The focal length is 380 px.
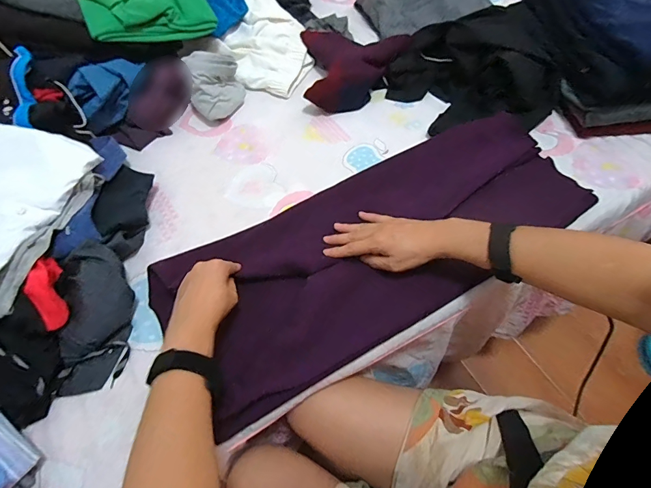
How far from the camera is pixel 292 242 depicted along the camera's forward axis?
0.56 m

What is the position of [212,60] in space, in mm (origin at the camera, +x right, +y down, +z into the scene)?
(-207, -337, 688)

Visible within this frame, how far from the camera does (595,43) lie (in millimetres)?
600

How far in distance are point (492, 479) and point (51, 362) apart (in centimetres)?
52.3

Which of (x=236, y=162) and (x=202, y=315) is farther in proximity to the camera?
(x=236, y=162)

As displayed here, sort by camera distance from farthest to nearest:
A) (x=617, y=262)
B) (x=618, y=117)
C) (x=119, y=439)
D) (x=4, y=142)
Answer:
(x=618, y=117) → (x=4, y=142) → (x=119, y=439) → (x=617, y=262)

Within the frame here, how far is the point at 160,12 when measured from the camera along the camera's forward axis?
2.311 ft

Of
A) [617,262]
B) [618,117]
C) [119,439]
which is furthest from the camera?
[618,117]

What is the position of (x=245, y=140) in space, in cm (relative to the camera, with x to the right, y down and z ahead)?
(-15.1, -19.5, 70.5)

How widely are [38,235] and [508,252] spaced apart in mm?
596

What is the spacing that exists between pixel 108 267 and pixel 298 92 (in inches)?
19.08

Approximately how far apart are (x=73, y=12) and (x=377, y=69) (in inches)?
22.21

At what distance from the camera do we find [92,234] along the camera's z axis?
542mm

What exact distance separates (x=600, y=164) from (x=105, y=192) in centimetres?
78.9

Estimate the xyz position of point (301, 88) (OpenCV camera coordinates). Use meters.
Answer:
(-0.050, -0.316, 0.764)

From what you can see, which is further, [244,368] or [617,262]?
[244,368]

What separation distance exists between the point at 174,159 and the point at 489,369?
873 mm

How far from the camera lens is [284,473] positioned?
470 millimetres

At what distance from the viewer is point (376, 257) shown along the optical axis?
512 mm

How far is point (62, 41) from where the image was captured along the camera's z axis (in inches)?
26.61

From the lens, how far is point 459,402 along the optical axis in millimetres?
494

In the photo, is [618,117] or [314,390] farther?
[618,117]

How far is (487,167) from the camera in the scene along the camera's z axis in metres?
0.61
